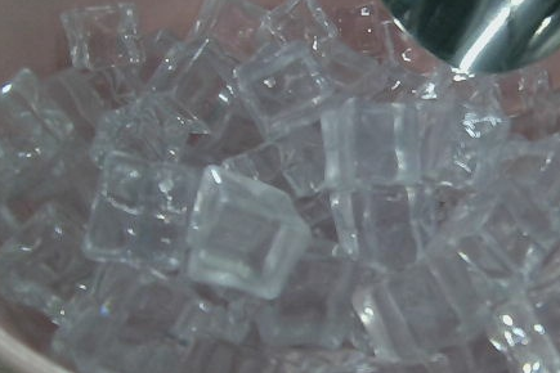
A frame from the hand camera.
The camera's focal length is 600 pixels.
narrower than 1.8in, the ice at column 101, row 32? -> Yes.
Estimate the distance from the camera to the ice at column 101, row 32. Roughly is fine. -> About 7in.
